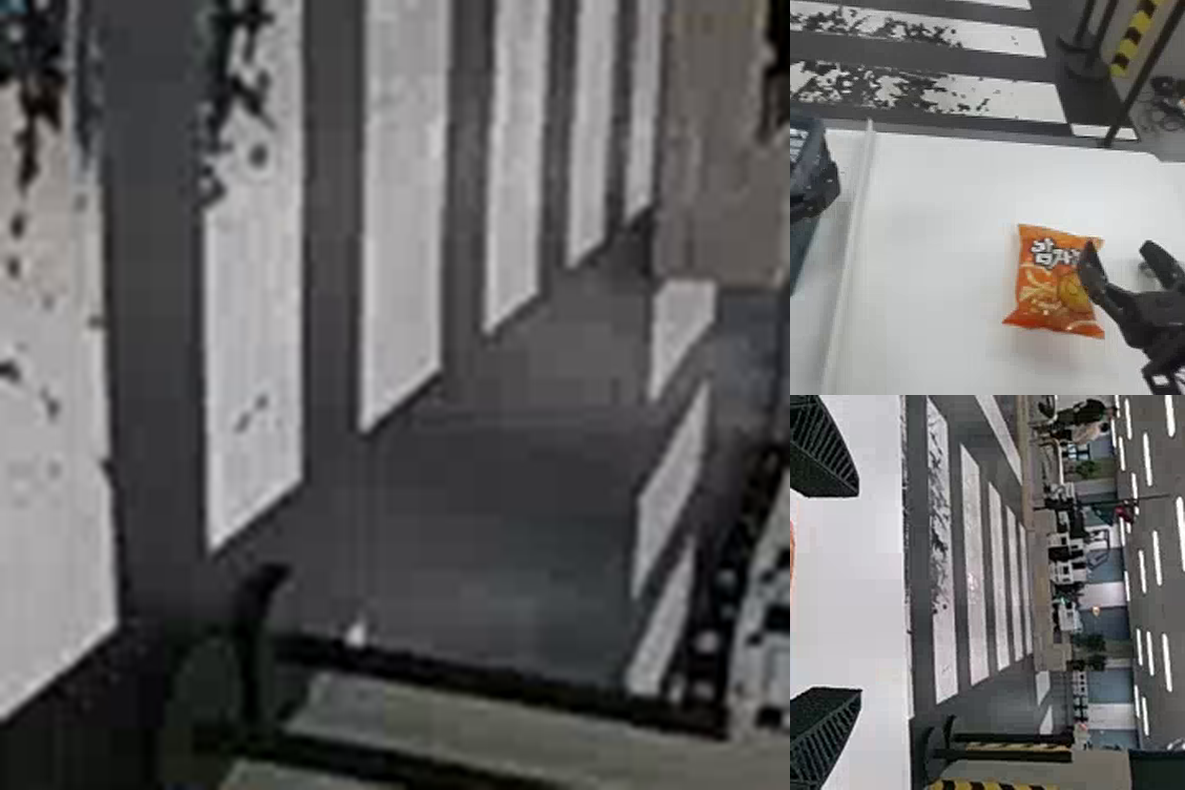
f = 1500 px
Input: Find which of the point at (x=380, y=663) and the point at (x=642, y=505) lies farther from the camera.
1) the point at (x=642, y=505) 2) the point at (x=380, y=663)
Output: 1
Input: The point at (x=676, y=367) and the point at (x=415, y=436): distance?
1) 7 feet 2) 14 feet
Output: 2
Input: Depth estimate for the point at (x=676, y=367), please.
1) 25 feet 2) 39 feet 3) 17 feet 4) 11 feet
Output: 1
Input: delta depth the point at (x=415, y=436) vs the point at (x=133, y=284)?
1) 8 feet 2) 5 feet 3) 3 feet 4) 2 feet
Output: 2
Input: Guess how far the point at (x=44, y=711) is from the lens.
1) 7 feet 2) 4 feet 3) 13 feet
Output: 1
